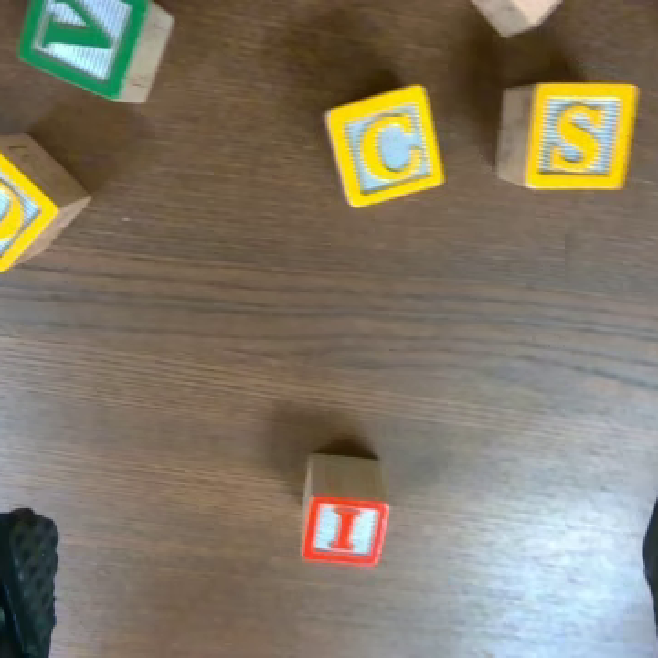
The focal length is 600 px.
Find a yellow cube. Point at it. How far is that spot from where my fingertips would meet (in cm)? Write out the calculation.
Where the fingertips would meet: at (325, 540), depth ≈ 9.5 cm
Yellow cube: at (569, 121), depth ≈ 18.2 cm
Ahead = object depth - fingertip depth = 18.2 - 9.5 = 8.7 cm
Right of the fingertips ≈ 7.4 cm
Down from the fingertips ≈ -9.8 cm
Distance = sqrt(ahead^2 + right^2 + down^2) = sqrt(8.7^2 + 7.4^2 + (-9.8)^2) = 15.0 cm
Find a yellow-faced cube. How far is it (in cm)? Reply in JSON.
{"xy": [8, 200], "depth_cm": 18.1}
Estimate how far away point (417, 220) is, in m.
0.221
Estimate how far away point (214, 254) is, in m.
0.222
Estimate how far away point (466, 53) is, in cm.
20.3
